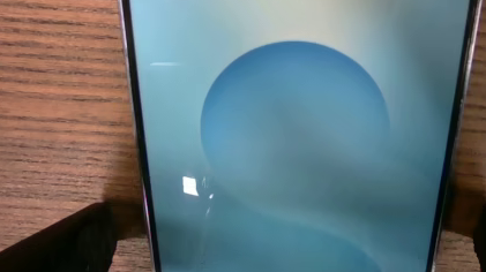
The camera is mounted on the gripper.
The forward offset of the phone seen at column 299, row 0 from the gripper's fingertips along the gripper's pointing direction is 0.5 centimetres.
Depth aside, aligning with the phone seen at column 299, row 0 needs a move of 0.1 centimetres right and 5.5 centimetres up.
